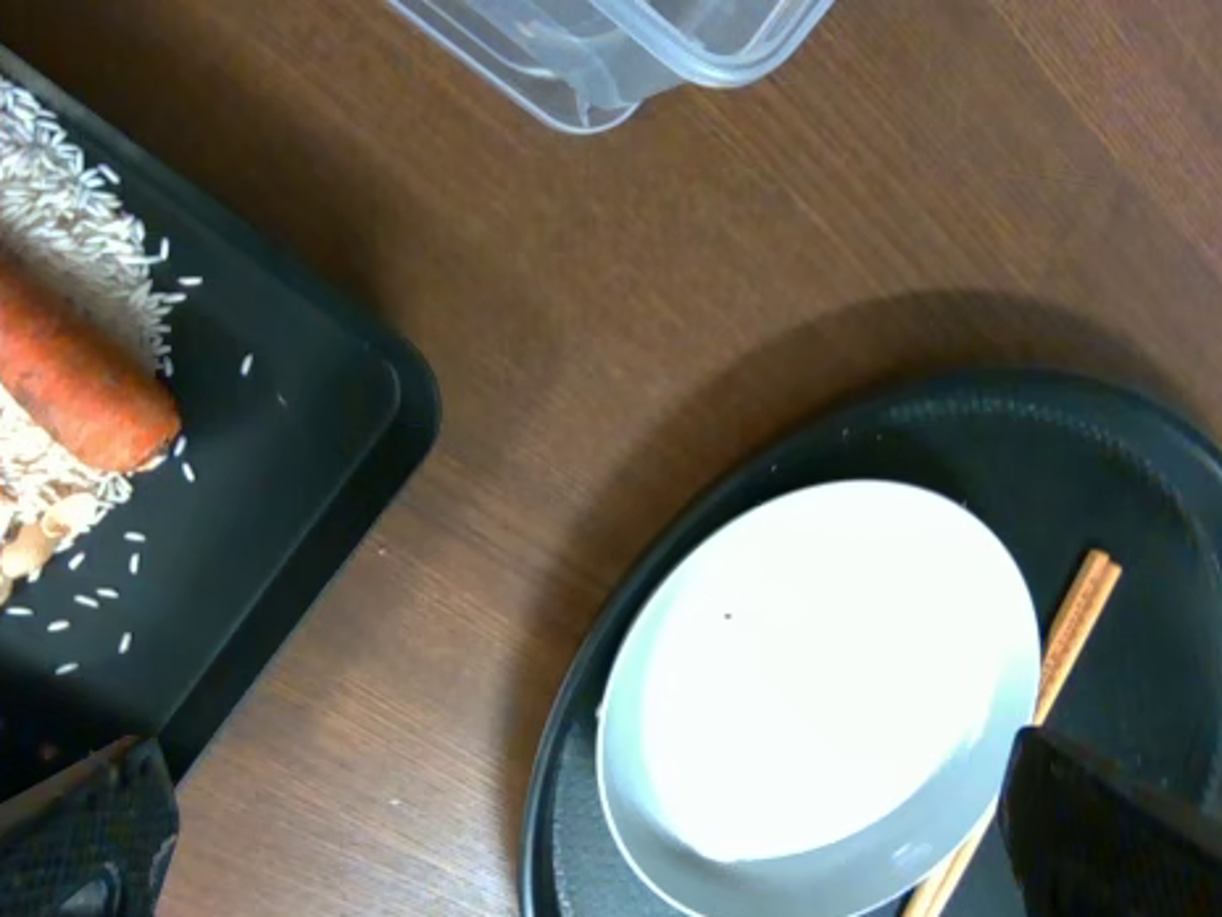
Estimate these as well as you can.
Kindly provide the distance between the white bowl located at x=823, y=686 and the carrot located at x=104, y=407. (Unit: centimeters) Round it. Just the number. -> 27
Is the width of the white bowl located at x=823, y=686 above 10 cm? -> Yes
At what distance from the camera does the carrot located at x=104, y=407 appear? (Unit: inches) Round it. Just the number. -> 9
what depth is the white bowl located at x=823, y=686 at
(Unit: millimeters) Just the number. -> 343
